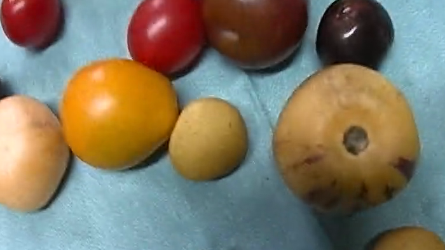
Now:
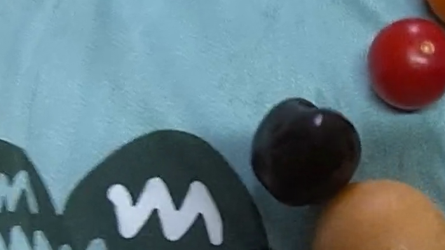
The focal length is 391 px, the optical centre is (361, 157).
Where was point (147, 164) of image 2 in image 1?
out of view
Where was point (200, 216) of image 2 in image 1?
out of view
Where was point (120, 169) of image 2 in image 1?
out of view
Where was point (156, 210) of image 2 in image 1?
out of view
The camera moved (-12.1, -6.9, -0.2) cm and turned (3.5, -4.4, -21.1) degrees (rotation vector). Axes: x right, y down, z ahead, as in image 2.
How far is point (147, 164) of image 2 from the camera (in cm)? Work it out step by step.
Match in image 1: out of view, so can't triangulate
Depth ≈ 11.9 cm
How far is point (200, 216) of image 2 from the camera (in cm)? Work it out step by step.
Match in image 1: out of view, so can't triangulate
Depth ≈ 11.9 cm
